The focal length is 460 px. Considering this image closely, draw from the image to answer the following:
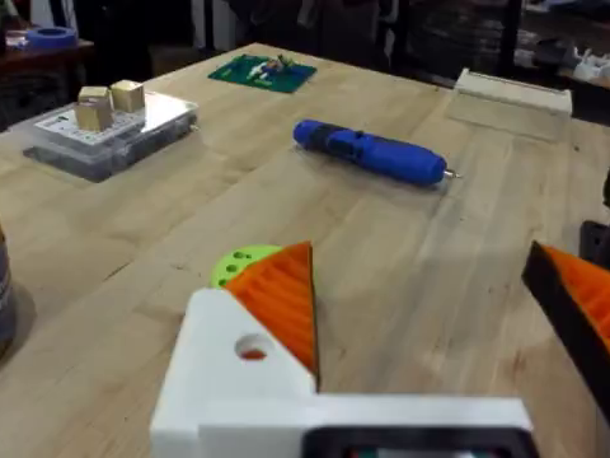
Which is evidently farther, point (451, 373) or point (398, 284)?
point (398, 284)

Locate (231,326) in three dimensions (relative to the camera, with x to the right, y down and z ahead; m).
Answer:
(-0.018, 0.024, 0.116)

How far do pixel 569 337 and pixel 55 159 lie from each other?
1.842ft

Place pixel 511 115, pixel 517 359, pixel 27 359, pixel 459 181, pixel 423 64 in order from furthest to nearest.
pixel 423 64, pixel 511 115, pixel 459 181, pixel 517 359, pixel 27 359

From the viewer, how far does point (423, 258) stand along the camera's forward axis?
46.0cm

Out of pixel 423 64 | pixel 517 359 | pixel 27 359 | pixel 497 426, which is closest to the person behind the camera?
pixel 497 426

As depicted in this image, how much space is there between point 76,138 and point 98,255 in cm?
18.1

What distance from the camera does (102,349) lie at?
34.2 centimetres

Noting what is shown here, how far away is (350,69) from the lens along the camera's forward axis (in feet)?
3.15

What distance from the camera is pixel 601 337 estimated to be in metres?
0.12

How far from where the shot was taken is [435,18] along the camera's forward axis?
1.69 meters

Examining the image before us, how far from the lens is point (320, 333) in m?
0.37

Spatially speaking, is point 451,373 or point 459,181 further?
point 459,181

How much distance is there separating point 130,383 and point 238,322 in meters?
0.24

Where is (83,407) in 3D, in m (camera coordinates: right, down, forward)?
(-0.144, 0.116, 0.303)

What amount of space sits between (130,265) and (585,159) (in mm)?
650

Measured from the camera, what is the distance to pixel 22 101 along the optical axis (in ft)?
8.68

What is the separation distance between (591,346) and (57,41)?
1490mm

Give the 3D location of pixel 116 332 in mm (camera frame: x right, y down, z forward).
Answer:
(-144, 79, 355)

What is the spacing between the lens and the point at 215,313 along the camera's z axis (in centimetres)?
12.0

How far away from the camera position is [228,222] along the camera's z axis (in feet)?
1.59

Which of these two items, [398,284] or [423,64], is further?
[423,64]

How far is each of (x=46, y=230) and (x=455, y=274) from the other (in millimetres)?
396
